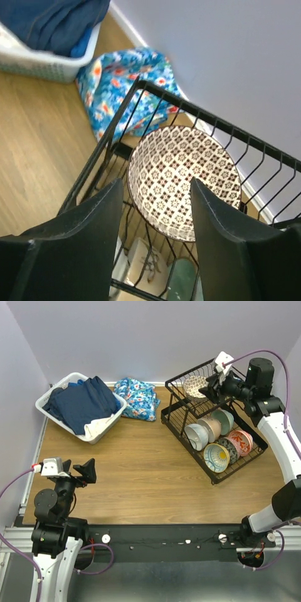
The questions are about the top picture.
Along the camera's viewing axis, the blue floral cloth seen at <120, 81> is 546 mm out.
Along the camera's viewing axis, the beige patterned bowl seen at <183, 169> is 264 mm out.
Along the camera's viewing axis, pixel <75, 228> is 81 mm out.
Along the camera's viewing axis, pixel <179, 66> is 609 mm out.
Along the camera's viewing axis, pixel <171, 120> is 582 mm out.
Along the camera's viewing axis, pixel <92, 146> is 502 mm out.
